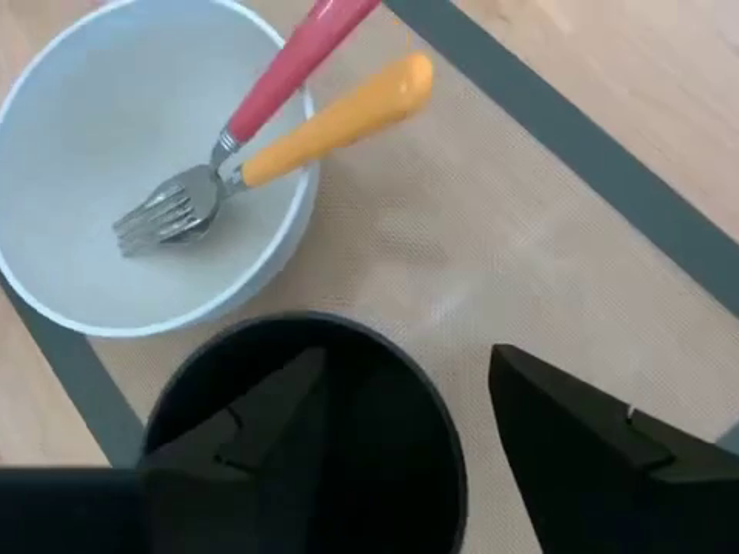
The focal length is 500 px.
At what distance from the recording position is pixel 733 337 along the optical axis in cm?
21.7

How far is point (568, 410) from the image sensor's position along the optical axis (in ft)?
0.24

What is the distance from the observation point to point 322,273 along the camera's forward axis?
25.4 centimetres

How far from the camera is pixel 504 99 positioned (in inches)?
10.02

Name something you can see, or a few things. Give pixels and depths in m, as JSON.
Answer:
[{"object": "red plastic handle", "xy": [284, 68], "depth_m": 0.185}, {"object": "orange plastic handle", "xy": [334, 113], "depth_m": 0.160}]

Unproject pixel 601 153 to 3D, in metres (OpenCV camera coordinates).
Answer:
(0.111, -0.059, 0.241)

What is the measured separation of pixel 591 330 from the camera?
22.7cm

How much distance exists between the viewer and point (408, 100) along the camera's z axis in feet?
0.46

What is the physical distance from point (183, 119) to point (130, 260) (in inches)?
3.11

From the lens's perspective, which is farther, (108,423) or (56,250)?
(108,423)

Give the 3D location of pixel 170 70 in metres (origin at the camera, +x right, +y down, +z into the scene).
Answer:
(-0.097, -0.100, 0.240)

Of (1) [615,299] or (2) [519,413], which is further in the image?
(1) [615,299]

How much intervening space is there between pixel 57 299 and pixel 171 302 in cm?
4.7

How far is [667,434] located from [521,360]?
3.2 centimetres

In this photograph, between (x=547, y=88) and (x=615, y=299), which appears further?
(x=547, y=88)

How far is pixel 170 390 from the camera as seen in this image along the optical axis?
0.393 feet

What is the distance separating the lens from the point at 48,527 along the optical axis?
3.5cm

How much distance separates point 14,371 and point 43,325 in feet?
0.10
